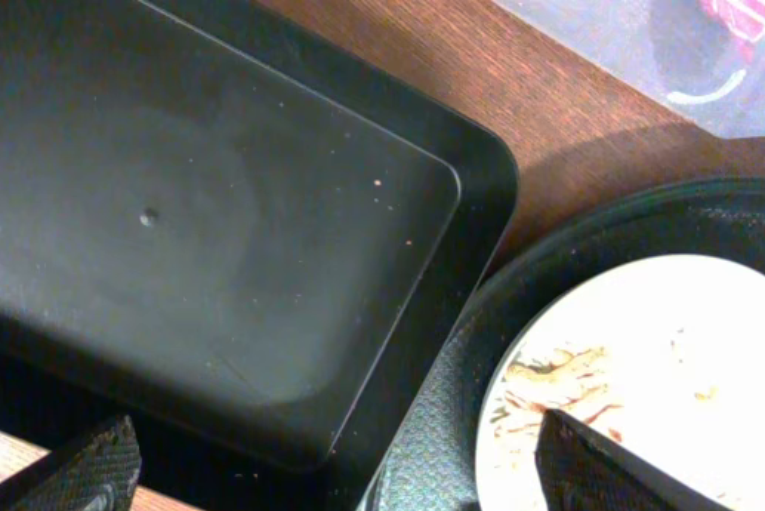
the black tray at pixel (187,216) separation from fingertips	15.1 centimeters
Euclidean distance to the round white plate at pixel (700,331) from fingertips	23.7 centimeters
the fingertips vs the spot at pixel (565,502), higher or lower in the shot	higher
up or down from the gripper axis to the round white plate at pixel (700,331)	down
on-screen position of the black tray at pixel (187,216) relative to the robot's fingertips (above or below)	above
